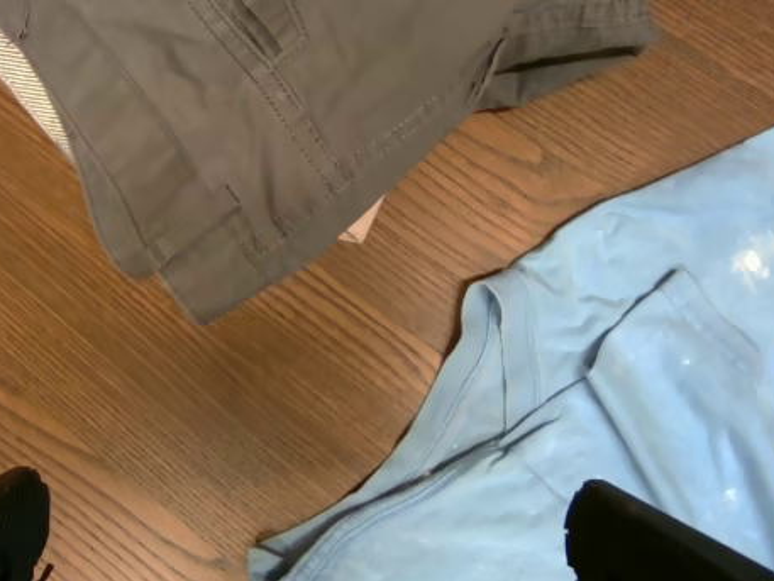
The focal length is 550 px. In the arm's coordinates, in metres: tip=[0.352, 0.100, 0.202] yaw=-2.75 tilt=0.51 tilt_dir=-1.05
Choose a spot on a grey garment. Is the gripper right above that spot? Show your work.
Grey garment: pixel (243, 117)
Spot straight below the gripper: (338, 387)
Offset right in the image: about -0.040 m
Offset up in the image: about 0.124 m
Image right, in the arm's axes = (cos(yaw), sin(yaw)) = (cos(-2.75), sin(-2.75)) = (-0.924, -0.382)
Image up, in the arm's axes = (-sin(yaw), cos(yaw)) = (0.382, -0.924)
Move = offset right * image right + offset up * image up = -0.040 * (-0.924, -0.382) + 0.124 * (0.382, -0.924) = (0.084, -0.099) m
Target = tip + move = (0.352, 0.100) + (0.084, -0.099) = (0.436, 0.001) m
Distance to move = sqrt(0.084^2 + (-0.099)^2) = 0.130 m
Lined up (within 0.02 m)? 0.130 >= 0.02, so no
